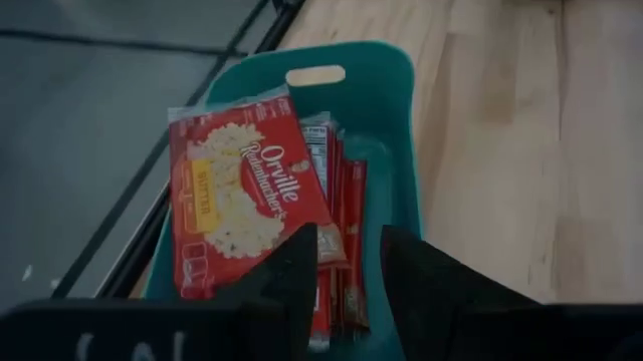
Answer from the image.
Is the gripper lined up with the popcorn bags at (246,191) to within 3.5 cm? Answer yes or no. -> no
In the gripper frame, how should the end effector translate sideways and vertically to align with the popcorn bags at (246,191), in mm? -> It's 64 mm to the left and 27 mm down.
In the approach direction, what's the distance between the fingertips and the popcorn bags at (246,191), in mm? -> Roughly 114 mm ahead of the tips.
